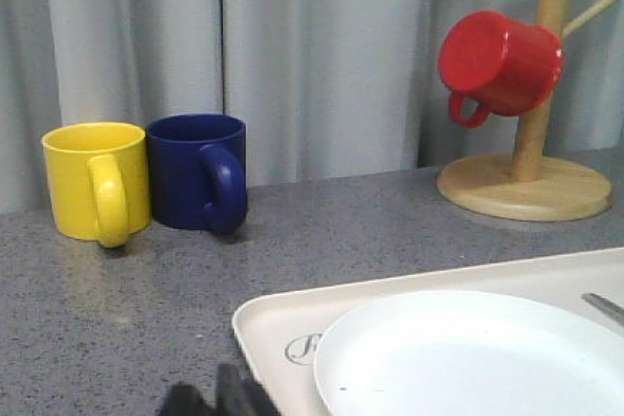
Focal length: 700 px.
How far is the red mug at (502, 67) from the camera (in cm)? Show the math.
Actual size ≈ 8.8 cm
Endpoints: (488, 10), (514, 115)
Apparent size = √((514 − 488)² + (115 − 10)²) = 108 px
Depth = focal length × actual size ÷ apparent size = 700 × 8.8 ÷ 108 = 57.0 cm
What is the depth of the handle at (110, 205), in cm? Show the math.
Actual size ≈ 7.5 cm
Endpoints: (104, 154), (115, 247)
Apparent size = √((115 − 104)² + (247 − 154)²) = 94 px
Depth = focal length × actual size ÷ apparent size = 700 × 7.5 ÷ 94 = 55.9 cm
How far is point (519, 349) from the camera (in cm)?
43.1
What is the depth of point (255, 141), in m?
0.687
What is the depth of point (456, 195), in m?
0.645
